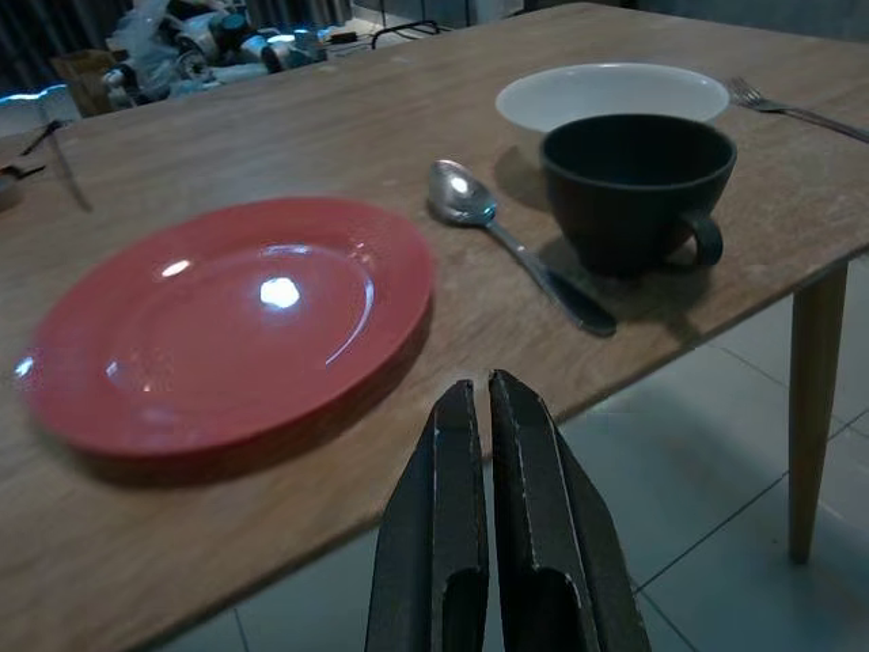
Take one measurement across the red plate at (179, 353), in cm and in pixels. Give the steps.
True size: about 20.3 cm
Edges: (37, 421), (421, 239)
Size in the image = sqrt((421 - 37)^2 + (421 - 239)^2) = 425 px
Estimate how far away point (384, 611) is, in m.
0.061
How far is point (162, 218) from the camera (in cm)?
41.8
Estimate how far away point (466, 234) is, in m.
0.351
